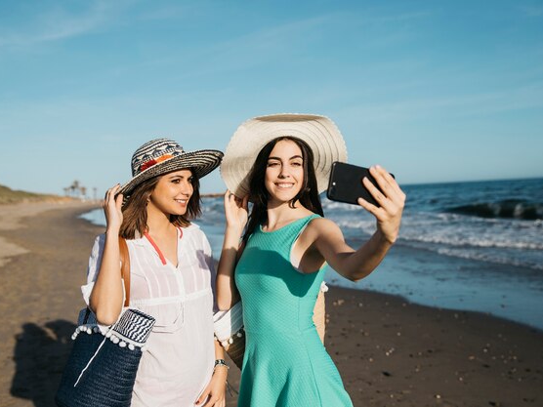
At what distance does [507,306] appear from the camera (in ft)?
25.5

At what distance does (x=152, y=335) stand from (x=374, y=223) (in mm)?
21185

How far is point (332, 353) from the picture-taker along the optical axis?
5894 millimetres

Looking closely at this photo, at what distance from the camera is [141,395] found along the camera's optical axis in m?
2.30

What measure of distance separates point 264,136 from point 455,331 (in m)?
5.19

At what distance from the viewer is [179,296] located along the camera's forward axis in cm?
244

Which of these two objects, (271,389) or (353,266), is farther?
(271,389)

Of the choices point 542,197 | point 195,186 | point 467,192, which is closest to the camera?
point 195,186

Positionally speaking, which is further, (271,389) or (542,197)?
(542,197)

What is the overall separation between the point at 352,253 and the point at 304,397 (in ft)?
2.45

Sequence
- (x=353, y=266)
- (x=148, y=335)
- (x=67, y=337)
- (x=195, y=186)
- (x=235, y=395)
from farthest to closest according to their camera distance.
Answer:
(x=67, y=337), (x=235, y=395), (x=195, y=186), (x=148, y=335), (x=353, y=266)

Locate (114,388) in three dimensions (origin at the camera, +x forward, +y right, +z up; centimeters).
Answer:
(209, -70, -83)

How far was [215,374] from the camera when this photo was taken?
8.76 feet

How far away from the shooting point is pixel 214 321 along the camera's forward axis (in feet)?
8.72

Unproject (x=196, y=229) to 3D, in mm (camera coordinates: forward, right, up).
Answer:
(2856, -457, -161)

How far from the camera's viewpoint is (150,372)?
7.60 ft

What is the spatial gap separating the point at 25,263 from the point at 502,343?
34.4 ft

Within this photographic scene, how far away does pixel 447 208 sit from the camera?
109 ft

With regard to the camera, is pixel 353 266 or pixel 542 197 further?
pixel 542 197

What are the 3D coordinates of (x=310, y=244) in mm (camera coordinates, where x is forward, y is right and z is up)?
(2206, 182, -193)

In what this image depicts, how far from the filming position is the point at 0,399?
14.7ft

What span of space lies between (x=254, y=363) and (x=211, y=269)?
68 cm

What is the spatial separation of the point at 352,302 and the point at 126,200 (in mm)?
6497
